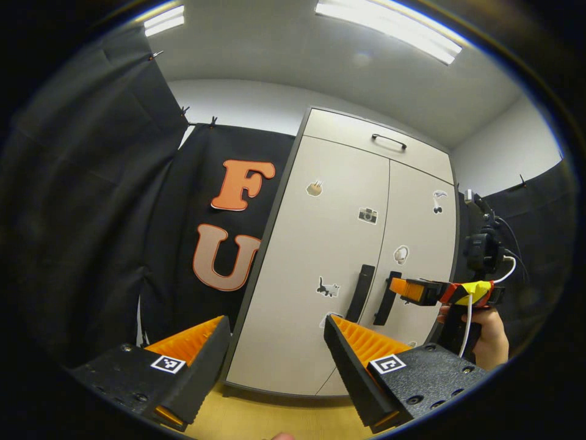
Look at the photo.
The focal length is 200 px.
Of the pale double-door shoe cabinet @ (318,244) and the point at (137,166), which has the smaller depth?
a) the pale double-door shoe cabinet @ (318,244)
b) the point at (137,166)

a

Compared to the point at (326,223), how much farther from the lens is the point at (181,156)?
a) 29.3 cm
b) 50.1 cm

b

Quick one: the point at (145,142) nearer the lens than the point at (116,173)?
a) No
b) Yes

a

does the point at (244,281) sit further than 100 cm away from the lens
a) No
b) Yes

a

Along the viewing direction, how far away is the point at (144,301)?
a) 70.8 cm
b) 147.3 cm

a

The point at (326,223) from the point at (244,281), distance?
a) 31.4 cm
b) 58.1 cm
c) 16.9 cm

b

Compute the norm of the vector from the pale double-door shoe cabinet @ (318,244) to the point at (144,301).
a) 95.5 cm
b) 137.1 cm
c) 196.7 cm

a

